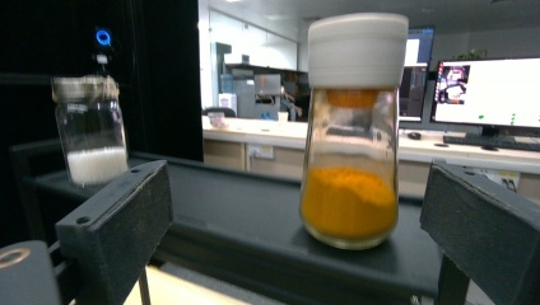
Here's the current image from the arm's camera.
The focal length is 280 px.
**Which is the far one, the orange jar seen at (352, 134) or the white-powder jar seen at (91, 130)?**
The white-powder jar

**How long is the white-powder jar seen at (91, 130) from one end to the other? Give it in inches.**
About 3.8 inches

